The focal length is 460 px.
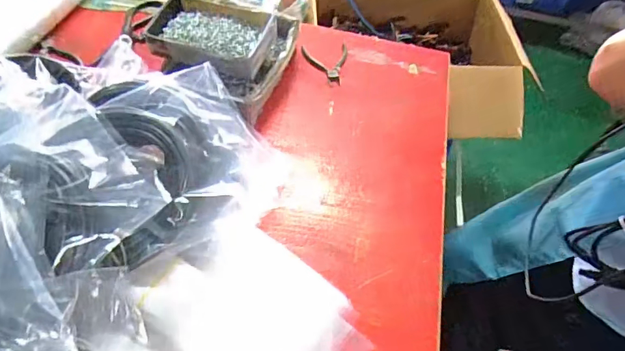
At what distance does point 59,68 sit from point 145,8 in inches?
9.93

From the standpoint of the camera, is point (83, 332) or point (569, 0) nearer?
point (83, 332)

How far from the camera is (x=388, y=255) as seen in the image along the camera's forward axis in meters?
0.702

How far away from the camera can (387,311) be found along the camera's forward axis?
0.652 m

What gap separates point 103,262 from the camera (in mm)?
566

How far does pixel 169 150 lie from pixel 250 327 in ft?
0.873

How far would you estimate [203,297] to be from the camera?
0.632 metres

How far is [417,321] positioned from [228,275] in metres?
0.274

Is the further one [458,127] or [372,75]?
[458,127]

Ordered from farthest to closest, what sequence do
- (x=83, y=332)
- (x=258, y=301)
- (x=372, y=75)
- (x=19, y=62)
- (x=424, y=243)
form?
1. (x=372, y=75)
2. (x=19, y=62)
3. (x=424, y=243)
4. (x=258, y=301)
5. (x=83, y=332)

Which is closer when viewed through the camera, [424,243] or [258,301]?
[258,301]

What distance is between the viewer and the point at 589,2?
216.2 cm

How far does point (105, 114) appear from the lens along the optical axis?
0.615 m

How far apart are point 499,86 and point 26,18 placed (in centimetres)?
101.5

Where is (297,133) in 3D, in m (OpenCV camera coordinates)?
(-0.027, -0.077, 0.846)

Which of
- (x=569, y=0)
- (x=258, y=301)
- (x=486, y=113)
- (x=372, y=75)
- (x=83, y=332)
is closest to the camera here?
(x=83, y=332)

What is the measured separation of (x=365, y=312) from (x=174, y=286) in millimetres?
267

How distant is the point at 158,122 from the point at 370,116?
16.15 inches

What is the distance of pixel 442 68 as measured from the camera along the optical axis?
95.3 cm

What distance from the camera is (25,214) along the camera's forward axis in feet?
1.699

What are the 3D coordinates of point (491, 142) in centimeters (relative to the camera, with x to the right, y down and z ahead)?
(71.2, -13.1, 182.7)

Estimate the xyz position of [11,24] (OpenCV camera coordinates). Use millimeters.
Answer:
(-574, -289, 877)

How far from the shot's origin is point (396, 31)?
136.9 cm
